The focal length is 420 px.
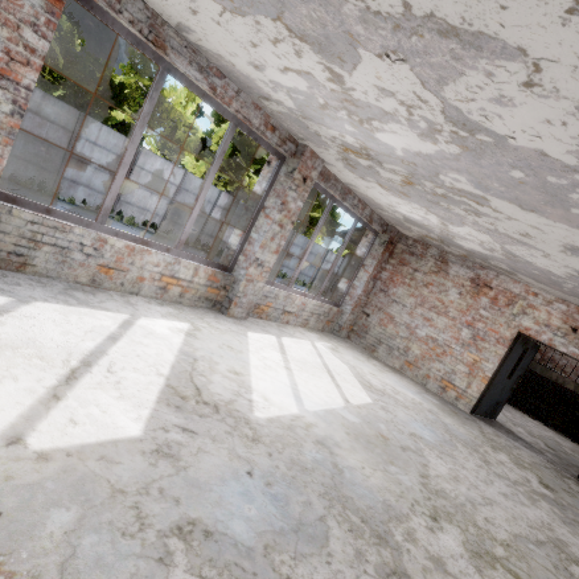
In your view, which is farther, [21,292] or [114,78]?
[114,78]

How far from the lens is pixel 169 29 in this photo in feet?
16.1

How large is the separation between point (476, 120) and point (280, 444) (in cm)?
321

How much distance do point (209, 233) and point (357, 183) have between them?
64.3 ft

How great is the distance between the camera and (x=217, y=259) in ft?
82.4

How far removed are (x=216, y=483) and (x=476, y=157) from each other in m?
3.75

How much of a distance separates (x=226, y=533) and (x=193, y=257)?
16.0 ft

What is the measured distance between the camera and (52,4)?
3.87 metres

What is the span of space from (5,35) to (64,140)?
16868mm

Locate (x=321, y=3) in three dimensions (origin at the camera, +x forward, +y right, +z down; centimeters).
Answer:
(301, 22, -194)

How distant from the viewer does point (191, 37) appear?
496 cm

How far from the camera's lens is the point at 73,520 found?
6.58 ft

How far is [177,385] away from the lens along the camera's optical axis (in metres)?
3.95

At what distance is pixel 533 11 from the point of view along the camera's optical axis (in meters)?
2.15

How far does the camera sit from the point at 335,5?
2.96 m

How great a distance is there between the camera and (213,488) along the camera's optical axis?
8.98ft

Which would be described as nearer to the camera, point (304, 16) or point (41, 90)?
point (304, 16)

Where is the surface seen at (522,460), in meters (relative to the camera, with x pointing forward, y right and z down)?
(7.75, 4.38, 3.23)

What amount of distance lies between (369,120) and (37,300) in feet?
12.9

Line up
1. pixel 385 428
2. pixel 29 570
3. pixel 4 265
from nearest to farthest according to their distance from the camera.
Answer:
1. pixel 29 570
2. pixel 4 265
3. pixel 385 428

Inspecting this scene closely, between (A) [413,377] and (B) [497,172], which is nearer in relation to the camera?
(B) [497,172]

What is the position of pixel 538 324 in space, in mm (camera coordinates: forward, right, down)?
(9301, 5512, 804)

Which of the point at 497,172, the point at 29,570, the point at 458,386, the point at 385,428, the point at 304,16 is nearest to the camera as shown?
the point at 29,570
